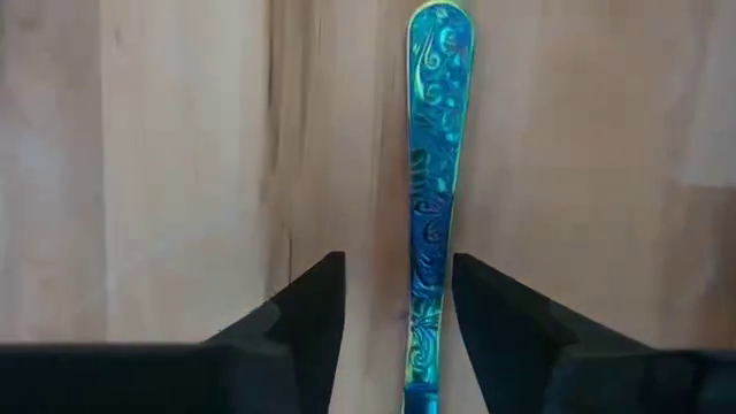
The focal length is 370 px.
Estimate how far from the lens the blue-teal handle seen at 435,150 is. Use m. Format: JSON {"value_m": 0.108}
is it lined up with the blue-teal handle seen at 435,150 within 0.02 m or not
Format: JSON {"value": false}
